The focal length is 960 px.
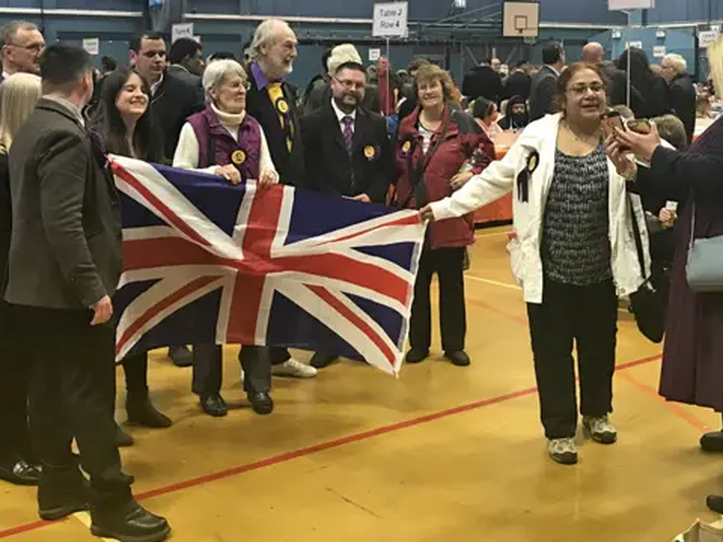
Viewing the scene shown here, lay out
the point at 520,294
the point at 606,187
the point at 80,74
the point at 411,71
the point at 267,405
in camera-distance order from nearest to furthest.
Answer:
the point at 80,74, the point at 606,187, the point at 267,405, the point at 520,294, the point at 411,71

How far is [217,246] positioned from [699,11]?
75.9 ft

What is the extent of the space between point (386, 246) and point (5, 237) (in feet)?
5.37

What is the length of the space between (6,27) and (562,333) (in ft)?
9.59

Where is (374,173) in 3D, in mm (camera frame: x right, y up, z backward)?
(67, 509, -5051)

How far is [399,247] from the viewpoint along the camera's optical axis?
14.0 ft

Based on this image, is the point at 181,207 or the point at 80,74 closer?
the point at 80,74

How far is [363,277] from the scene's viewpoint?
4258 millimetres

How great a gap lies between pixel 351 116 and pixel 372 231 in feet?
3.05

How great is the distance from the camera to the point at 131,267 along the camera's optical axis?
3926 millimetres

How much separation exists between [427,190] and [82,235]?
102 inches

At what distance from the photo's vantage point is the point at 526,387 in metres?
4.87

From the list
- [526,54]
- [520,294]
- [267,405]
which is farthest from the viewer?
[526,54]

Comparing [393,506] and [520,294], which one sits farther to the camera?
[520,294]

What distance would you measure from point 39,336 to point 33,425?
13.6 inches

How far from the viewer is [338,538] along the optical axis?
3.23m

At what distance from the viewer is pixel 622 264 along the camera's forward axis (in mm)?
3662

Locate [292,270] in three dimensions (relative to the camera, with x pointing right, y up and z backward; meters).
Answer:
(-0.30, 0.00, -4.23)

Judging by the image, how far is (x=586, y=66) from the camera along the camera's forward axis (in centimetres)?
365

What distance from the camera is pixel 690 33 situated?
2312 centimetres

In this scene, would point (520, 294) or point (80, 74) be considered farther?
point (520, 294)

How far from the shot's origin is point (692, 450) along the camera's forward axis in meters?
4.01

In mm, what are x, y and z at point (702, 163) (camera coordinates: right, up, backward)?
(1011, 319, -2863)
